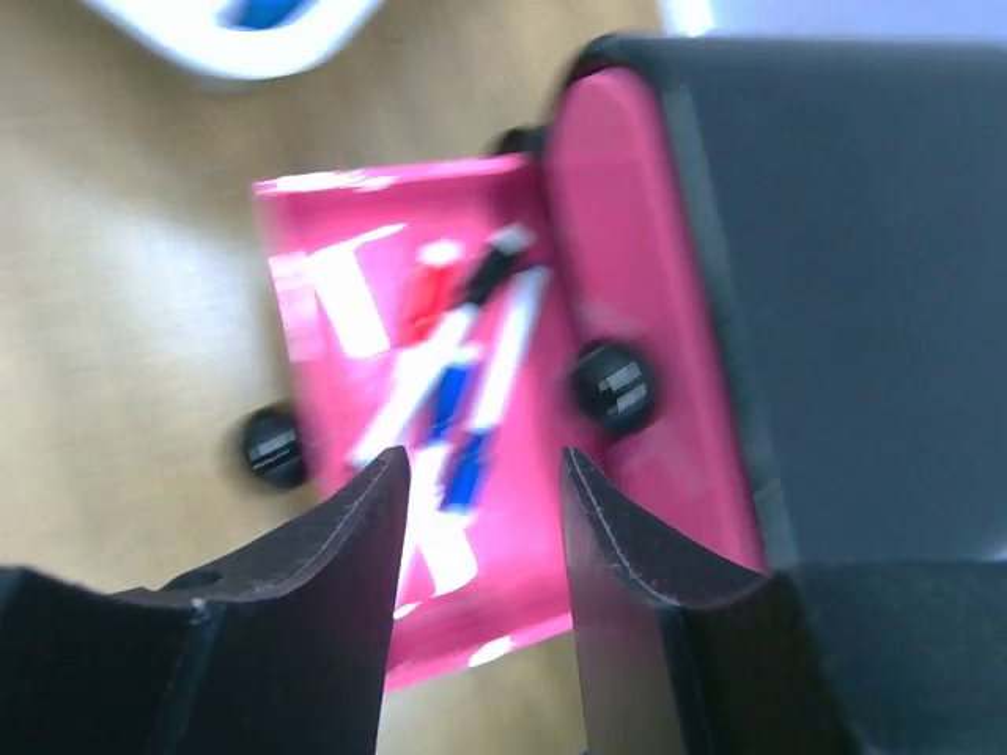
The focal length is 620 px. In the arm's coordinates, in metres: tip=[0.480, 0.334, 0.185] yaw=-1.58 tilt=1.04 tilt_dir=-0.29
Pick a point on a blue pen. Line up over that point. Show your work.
Blue pen: pixel (515, 331)
Going straight down, the gripper lands at: (351, 456)
Offset right in the image ≈ 0.048 m
Offset up in the image ≈ 0.049 m
Image right, in the arm's axes = (cos(yaw), sin(yaw)) = (cos(-1.58), sin(-1.58)) = (-0.009, -1.000)
Image up, in the arm's axes = (-sin(yaw), cos(yaw)) = (1.000, -0.009)
Move = offset right * image right + offset up * image up = 0.048 * (-0.009, -1.000) + 0.049 * (1.000, -0.009) = (0.049, -0.048) m
Goal = tip + move = (0.480, 0.334) + (0.049, -0.048) = (0.529, 0.286) m
Distance to move = sqrt(0.049^2 + (-0.048)^2) = 0.069 m
Lined up already (within 0.02 m)? 0.069 >= 0.02, so no
